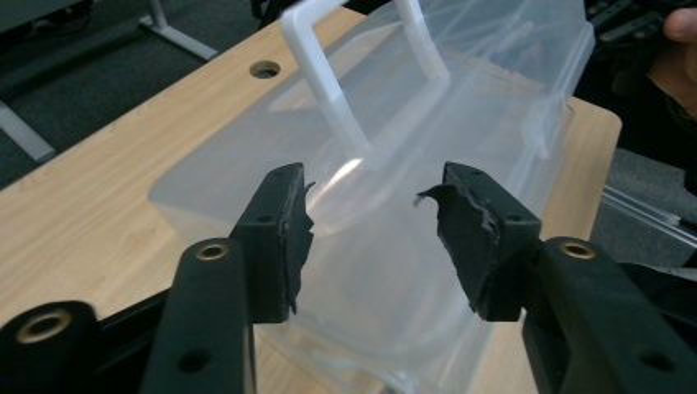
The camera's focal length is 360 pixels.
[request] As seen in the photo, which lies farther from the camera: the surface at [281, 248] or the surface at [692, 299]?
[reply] surface at [692, 299]
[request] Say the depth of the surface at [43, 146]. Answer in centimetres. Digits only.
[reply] 126.1
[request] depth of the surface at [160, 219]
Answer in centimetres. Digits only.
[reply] 40.4
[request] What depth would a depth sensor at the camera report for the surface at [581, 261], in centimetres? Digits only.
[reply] 6.7
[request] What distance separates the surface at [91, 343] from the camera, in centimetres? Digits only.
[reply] 6.0
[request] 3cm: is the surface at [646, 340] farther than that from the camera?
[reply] Yep
